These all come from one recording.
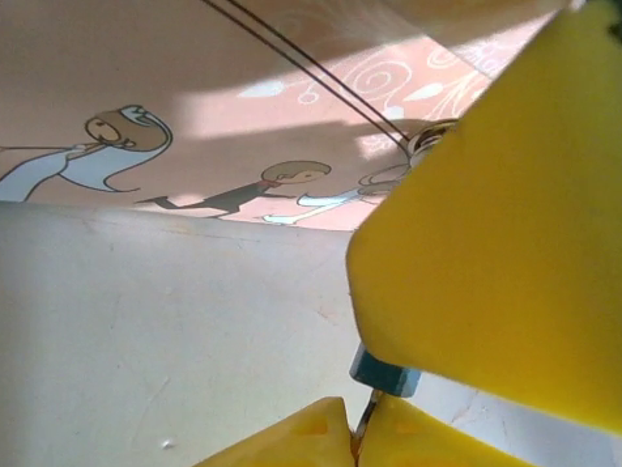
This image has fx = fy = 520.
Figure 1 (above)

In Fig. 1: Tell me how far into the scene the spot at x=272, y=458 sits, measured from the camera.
~7.2 centimeters

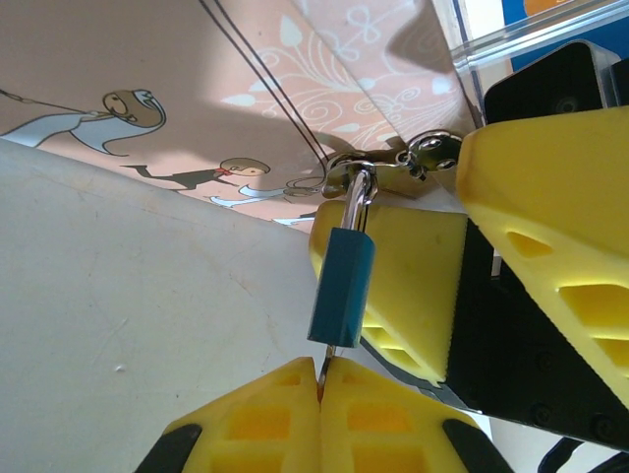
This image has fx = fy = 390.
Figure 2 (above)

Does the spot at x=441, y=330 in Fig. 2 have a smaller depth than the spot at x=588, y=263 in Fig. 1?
no

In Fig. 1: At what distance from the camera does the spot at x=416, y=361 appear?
~6.1 centimeters

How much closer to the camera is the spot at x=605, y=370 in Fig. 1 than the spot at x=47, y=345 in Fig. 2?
4.3 centimeters

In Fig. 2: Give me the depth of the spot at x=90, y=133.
~8.1 centimeters

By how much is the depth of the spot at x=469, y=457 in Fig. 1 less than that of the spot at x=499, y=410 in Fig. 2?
5.4 centimeters

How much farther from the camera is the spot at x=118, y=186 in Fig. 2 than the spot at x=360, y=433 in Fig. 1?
2.4 centimeters

